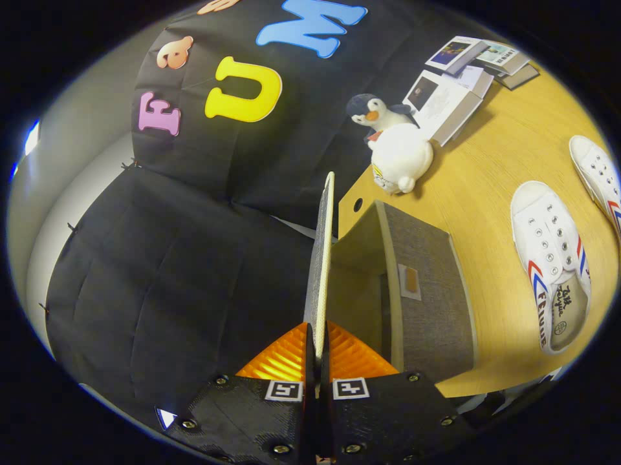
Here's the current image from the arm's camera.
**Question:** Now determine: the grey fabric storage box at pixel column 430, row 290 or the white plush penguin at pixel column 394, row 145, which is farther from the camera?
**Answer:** The white plush penguin

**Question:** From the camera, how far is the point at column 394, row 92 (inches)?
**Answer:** Around 21.2 in

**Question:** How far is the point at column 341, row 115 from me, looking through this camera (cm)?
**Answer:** Around 67.2 cm

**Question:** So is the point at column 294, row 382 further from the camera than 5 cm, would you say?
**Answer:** Yes

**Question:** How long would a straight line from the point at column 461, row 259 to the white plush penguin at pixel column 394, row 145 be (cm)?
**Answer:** Around 29.8 cm

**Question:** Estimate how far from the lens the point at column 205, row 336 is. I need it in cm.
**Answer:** Around 63.0 cm

